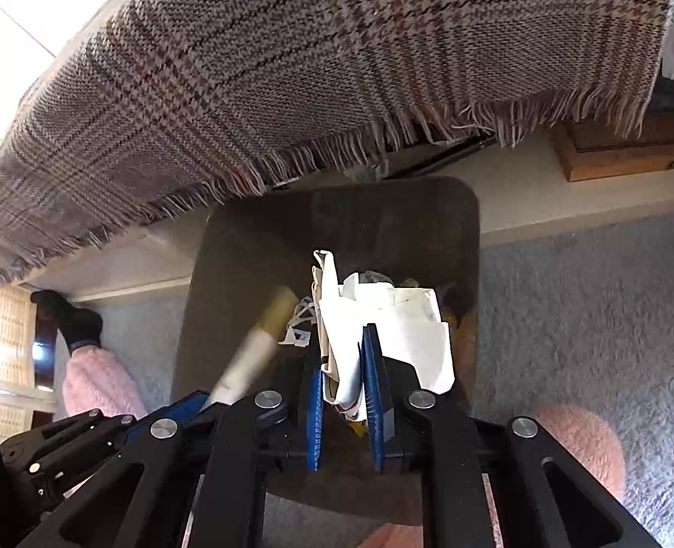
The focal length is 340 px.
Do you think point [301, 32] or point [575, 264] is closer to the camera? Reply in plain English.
It looks like point [301, 32] is nearer.
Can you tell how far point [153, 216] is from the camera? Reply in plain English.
25.2 cm.
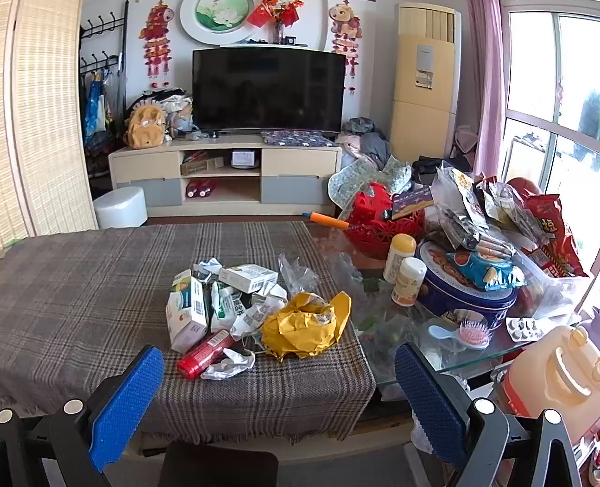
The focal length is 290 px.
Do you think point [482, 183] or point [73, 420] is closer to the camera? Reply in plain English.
It looks like point [73, 420] is nearer.
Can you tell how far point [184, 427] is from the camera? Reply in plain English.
34.1 cm.
